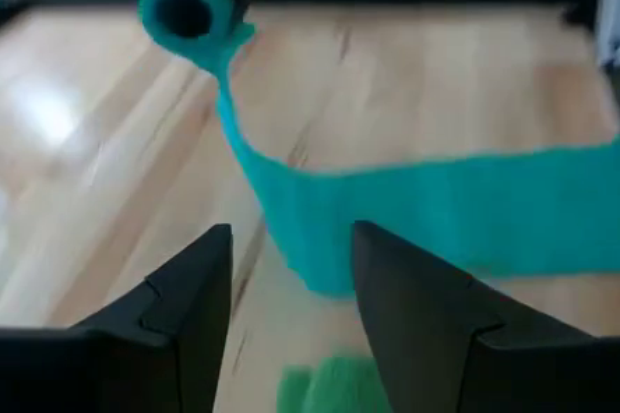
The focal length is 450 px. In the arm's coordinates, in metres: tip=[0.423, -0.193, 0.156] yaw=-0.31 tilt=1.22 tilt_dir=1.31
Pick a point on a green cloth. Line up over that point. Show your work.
Green cloth: pixel (557, 209)
Where the gripper would land: below the image
Error right in the image ≈ 0.174 m
Error up in the image ≈ 0.132 m
Image right, in the arm's axes = (cos(yaw), sin(yaw)) = (cos(-0.31), sin(-0.31)) = (0.952, -0.305)
Image up, in the arm's axes = (-sin(yaw), cos(yaw)) = (0.305, 0.952)
Move = error right · image right + error up · image up = 0.174 · (0.952, -0.305) + 0.132 · (0.305, 0.952) = (0.206, 0.073) m
New position = tip + move = (0.423, -0.193) + (0.206, 0.073) = (0.629, -0.120) m
Length of the move = √(0.206² + 0.073²) = 0.219 m
Already lined up (within 0.02 m)? 0.219 ≥ 0.02, so no
